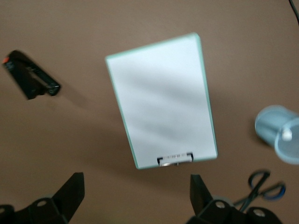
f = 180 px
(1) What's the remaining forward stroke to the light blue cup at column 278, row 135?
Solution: Something like 17.4 centimeters.
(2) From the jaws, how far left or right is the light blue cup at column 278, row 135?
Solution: Roughly 25.4 centimeters to the right for the light blue cup at column 278, row 135.
